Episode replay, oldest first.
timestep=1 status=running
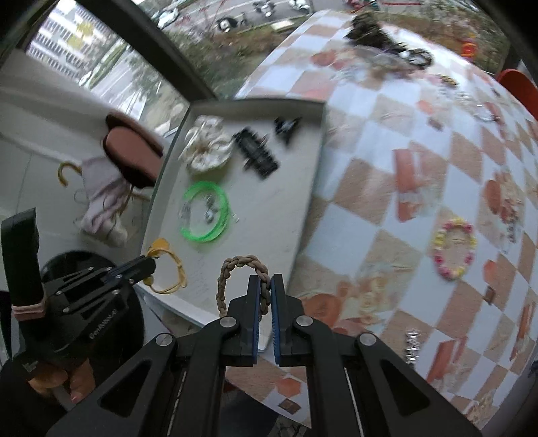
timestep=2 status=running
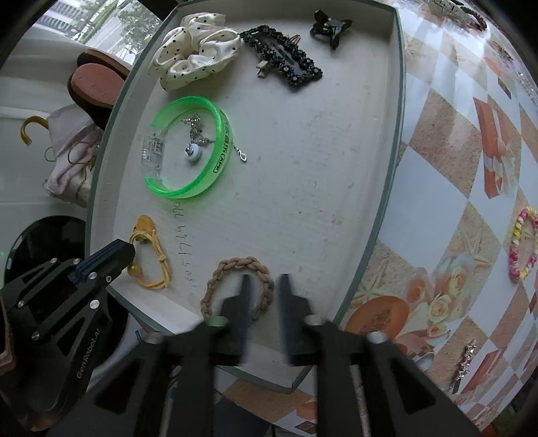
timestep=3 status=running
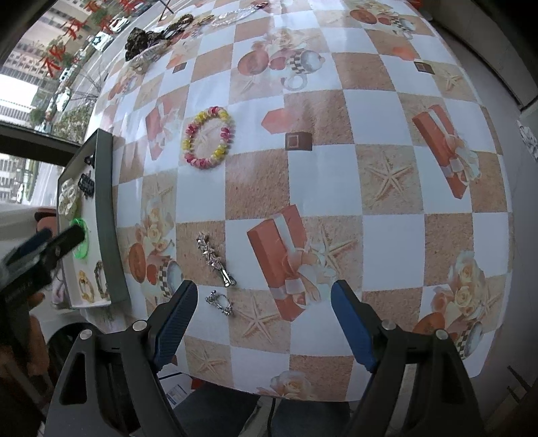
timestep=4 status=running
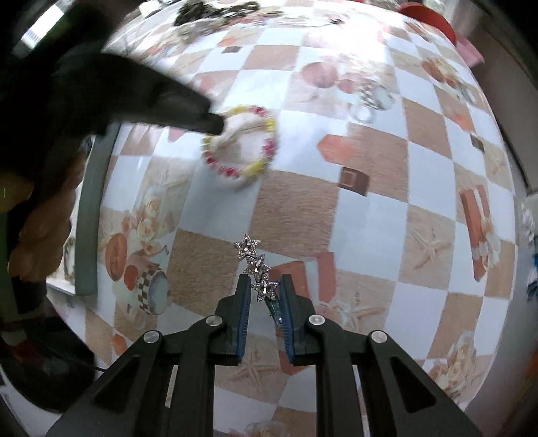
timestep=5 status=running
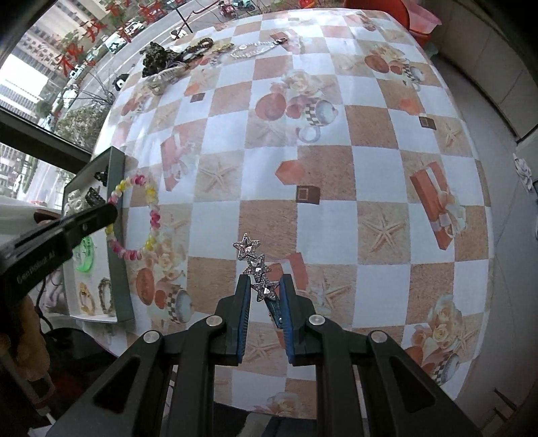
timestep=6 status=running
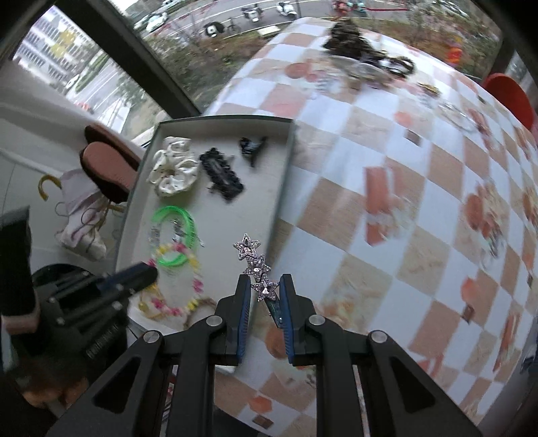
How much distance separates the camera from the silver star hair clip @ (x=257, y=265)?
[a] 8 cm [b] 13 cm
[b] 13 cm
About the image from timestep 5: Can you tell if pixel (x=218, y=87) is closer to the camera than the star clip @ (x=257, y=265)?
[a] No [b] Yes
[a] No
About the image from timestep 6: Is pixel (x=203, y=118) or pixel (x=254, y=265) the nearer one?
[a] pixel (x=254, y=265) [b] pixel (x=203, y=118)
[a] pixel (x=254, y=265)
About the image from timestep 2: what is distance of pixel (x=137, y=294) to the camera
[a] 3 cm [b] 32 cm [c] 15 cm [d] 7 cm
[c] 15 cm
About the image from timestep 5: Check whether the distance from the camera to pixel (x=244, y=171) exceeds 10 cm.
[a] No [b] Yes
[b] Yes
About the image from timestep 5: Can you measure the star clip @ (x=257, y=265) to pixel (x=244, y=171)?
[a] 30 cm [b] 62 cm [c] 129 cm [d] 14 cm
[d] 14 cm
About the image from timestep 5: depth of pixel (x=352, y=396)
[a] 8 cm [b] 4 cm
[b] 4 cm
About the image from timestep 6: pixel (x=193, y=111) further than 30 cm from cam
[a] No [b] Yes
[b] Yes
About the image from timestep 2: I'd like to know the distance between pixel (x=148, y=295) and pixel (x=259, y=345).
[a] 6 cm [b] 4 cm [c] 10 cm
[c] 10 cm
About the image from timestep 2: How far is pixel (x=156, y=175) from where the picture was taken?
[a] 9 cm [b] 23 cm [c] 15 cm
[c] 15 cm
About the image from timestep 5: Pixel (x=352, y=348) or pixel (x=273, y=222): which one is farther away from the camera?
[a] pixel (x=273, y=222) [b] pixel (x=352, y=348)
[a] pixel (x=273, y=222)
